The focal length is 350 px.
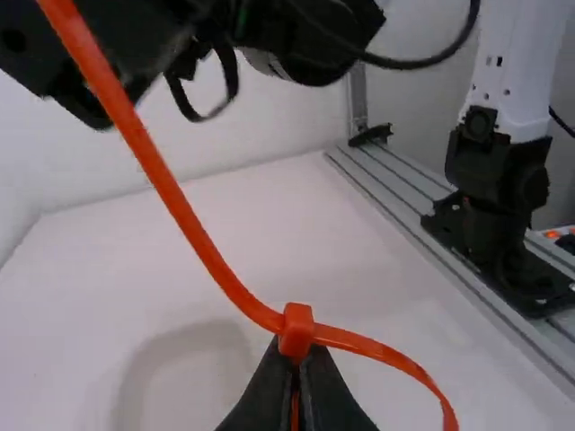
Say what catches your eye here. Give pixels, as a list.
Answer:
- strap [172,193]

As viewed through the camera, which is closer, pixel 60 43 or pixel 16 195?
pixel 60 43

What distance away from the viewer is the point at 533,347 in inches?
13.19

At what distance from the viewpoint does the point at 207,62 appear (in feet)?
2.442

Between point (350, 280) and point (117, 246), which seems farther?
point (117, 246)

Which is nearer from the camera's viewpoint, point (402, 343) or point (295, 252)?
point (402, 343)

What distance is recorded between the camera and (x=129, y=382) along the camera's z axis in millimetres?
374

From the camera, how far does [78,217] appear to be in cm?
74.4

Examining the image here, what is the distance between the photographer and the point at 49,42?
0.113m

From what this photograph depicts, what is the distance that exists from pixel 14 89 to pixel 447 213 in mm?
832

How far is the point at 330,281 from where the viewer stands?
0.474 m

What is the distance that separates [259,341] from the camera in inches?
15.73

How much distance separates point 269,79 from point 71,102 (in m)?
0.728

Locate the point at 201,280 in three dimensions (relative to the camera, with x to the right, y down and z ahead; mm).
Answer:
(-136, 90, 510)

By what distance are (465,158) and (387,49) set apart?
0.559 m

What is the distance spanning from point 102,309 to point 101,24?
1.615 feet

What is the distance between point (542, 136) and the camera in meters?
0.326

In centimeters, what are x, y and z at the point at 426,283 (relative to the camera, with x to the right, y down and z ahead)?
(16.7, 8.2, 44.7)
